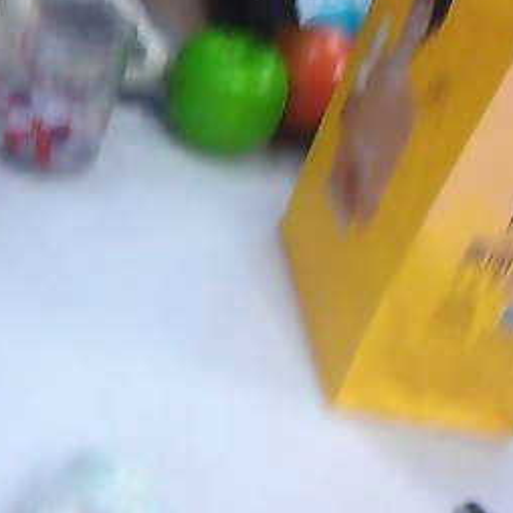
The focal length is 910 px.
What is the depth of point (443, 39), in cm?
38.9
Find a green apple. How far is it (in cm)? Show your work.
Pixel: (225, 75)
Edge pixels: (228, 29), (228, 152)
Size in pixels = 152 - 29 = 123 px
Actual size ≈ 8.3 cm
Depth = focal length · actual size / size in pixels = 910 · 8.3 / 123 = 61.4 cm
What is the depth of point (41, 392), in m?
0.381
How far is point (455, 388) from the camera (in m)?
0.418
